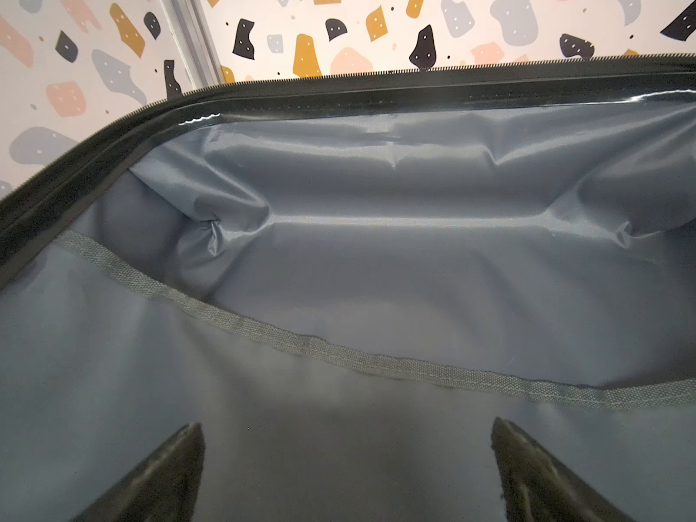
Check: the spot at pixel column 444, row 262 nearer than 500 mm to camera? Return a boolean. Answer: true
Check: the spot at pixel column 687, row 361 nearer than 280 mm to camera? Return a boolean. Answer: true
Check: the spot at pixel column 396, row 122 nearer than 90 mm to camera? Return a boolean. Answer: false
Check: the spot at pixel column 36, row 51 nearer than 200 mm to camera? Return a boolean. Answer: false
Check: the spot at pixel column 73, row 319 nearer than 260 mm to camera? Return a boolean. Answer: true
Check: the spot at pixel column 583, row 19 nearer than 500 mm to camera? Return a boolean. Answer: true
